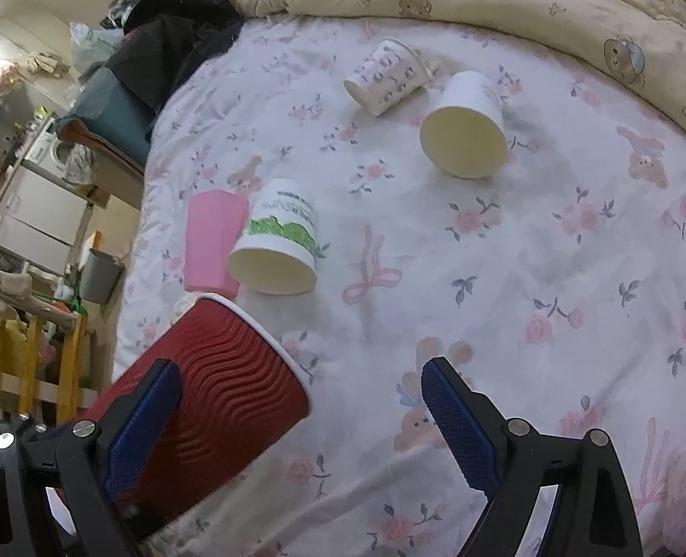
Can you estimate how far the point at x=173, y=409 is from the point at x=399, y=511 in centimeters? Digits only.

15.6

Can you estimate how far the point at x=77, y=272 is from the point at x=204, y=10 in centimeters? Digits only.

190.4

Can you estimate how far the point at x=314, y=142 is from the point at x=541, y=422 in centimeters? Digits only.

34.4

